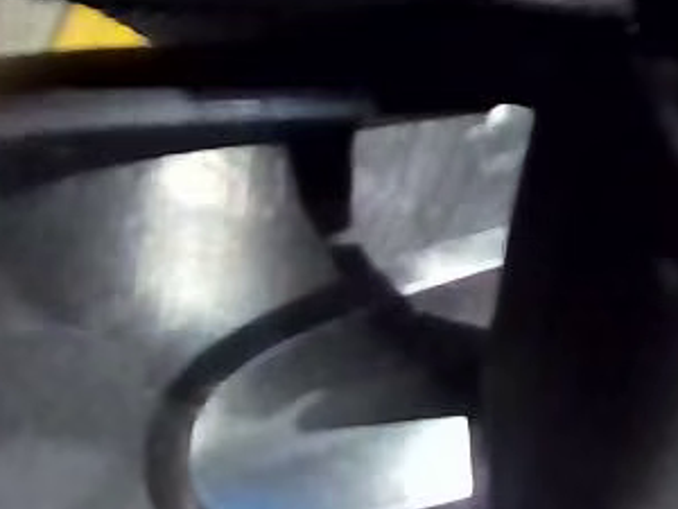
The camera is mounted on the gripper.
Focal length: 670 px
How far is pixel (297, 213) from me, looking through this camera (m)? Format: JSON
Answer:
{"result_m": 0.090}
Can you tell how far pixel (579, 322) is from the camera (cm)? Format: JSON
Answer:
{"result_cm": 5.8}
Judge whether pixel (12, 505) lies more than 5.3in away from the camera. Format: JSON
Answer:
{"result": false}
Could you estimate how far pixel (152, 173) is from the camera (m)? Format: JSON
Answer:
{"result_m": 0.081}
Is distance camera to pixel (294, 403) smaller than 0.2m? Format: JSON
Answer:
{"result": true}
